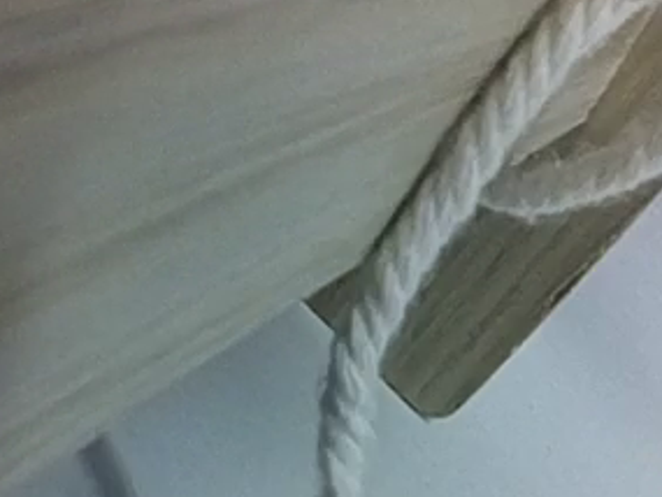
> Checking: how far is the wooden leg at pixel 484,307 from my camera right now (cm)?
12.9 centimetres
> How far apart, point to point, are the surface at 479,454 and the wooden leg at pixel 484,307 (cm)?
4.1 centimetres
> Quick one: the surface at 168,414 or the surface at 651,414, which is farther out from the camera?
The surface at 651,414
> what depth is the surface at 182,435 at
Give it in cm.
13.3 centimetres
